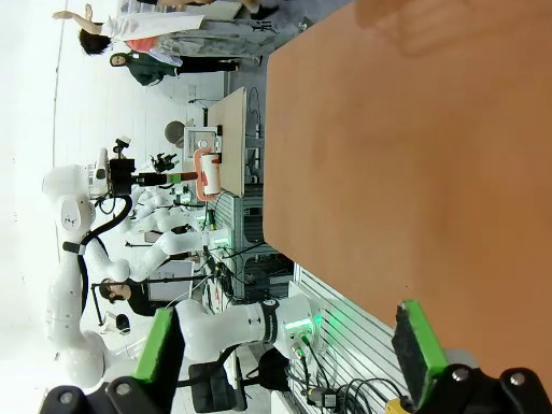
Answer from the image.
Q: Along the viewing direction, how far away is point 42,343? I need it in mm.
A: About 3218 millimetres.
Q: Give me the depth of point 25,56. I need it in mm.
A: The camera is 3102 millimetres from point 25,56.
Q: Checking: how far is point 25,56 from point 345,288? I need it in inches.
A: About 153.5 inches apart.
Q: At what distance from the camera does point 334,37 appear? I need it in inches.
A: About 30.8 inches from the camera.
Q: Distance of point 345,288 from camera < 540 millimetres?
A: no
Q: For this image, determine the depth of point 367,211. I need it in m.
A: I'd say 0.685 metres.
